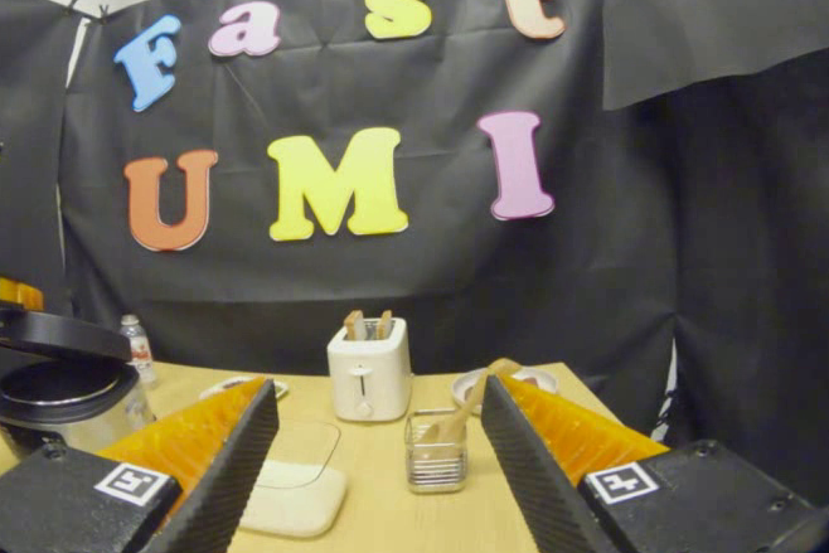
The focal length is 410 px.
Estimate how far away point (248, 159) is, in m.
1.067
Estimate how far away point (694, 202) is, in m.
0.784
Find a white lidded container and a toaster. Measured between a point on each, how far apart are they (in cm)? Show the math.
White lidded container: pixel (292, 495), depth ≈ 38.9 cm
Toaster: pixel (369, 372), depth ≈ 63.1 cm
Difference across the image ≈ 14.0 cm
Depth difference = 63.1 - 38.9 = 24.2 cm
Distance = sqrt(difference across the image^2 + depth difference^2) = sqrt(14.0^2 + 24.2^2) = 28.0 cm
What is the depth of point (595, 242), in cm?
94.9
